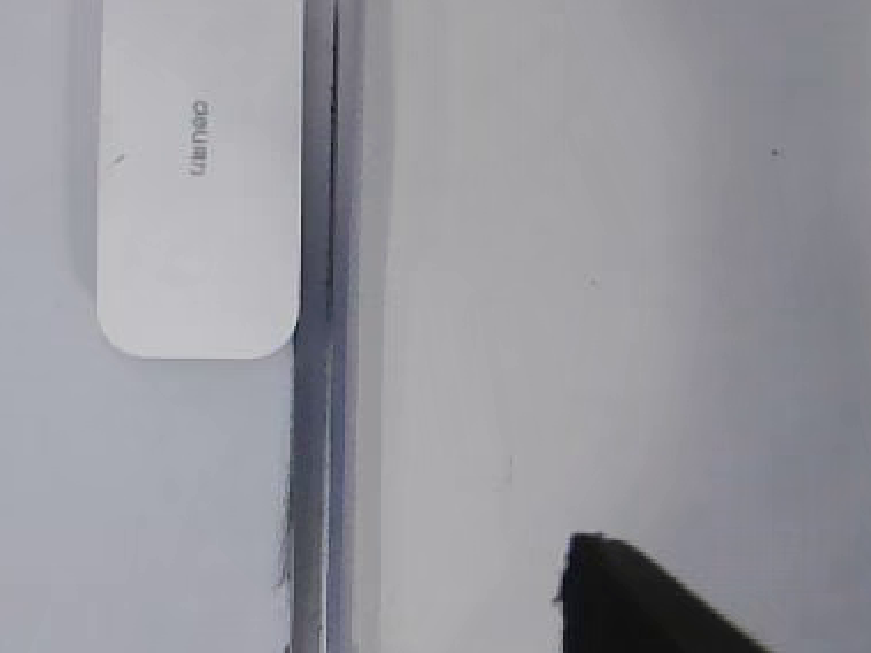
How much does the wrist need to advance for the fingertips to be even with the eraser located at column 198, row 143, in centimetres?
Around 25.0 centimetres
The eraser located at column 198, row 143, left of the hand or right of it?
Left
